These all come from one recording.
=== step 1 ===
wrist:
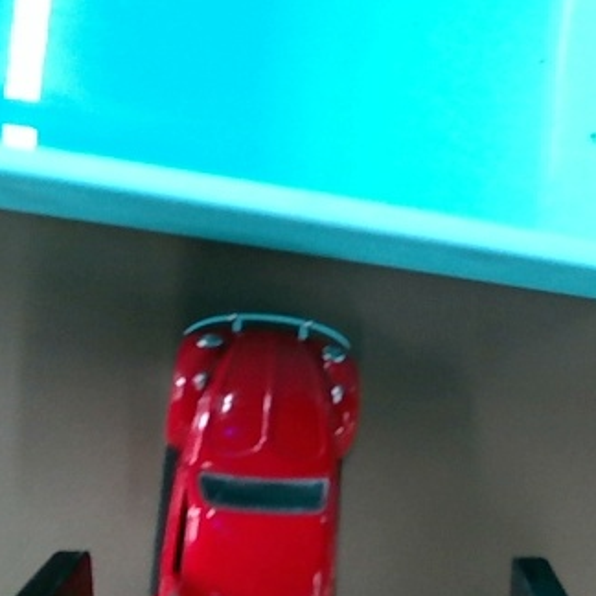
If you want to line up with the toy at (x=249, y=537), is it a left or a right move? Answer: Left.
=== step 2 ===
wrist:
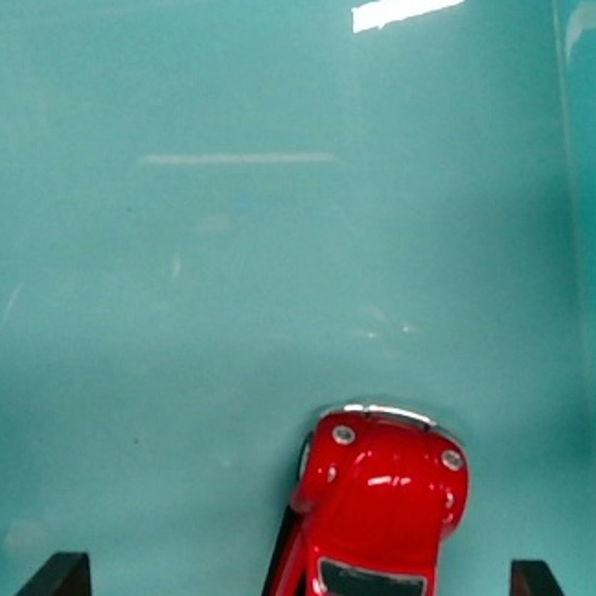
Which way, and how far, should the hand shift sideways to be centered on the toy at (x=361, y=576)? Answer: Right 0.5 inches.
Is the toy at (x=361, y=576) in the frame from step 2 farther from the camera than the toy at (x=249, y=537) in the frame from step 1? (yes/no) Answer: Yes.
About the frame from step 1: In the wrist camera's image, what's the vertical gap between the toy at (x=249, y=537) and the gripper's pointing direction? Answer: Up 0.4 inches.
